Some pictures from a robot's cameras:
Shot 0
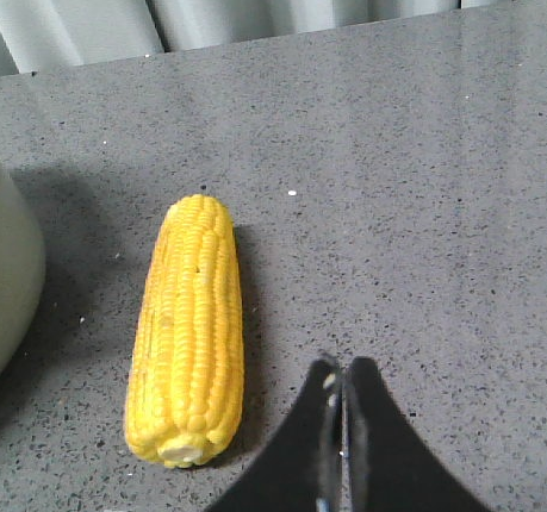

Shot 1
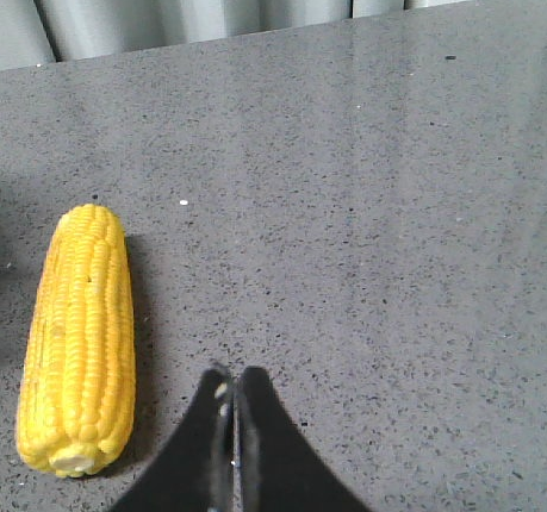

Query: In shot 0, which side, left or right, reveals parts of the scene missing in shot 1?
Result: left
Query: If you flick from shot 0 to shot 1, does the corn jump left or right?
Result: left
